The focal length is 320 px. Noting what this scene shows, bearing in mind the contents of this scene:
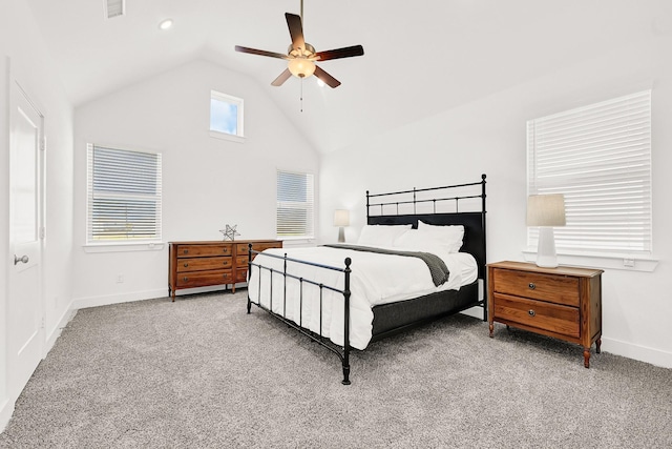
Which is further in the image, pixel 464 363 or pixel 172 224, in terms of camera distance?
pixel 172 224

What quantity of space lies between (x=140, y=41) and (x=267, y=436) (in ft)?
13.3

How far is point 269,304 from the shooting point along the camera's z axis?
346 centimetres

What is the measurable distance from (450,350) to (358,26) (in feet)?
11.7

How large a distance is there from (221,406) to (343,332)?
3.01ft

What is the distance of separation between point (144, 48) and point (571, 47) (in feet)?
14.7

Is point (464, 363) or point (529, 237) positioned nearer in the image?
point (464, 363)

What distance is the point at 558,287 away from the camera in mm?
2604

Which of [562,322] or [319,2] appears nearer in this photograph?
[562,322]

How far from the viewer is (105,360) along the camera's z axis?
2566mm

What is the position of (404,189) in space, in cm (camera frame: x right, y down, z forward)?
(102, -51, 475)

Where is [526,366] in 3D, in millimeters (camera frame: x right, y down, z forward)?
(1475, 1097, 2477)

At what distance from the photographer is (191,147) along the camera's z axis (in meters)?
5.05

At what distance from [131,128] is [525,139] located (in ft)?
16.7

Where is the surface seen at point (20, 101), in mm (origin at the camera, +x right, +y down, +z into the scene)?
(-2105, -820, 2135)

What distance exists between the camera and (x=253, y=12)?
386 centimetres

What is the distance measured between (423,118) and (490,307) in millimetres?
2673

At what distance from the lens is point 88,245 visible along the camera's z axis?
4242 mm

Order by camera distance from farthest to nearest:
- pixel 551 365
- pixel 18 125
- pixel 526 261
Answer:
pixel 526 261 → pixel 551 365 → pixel 18 125

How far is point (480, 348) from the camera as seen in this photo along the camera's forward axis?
2.84 metres

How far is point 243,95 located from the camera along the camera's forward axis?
559 centimetres

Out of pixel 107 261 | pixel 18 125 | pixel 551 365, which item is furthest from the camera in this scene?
pixel 107 261

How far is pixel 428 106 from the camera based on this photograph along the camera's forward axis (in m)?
4.26
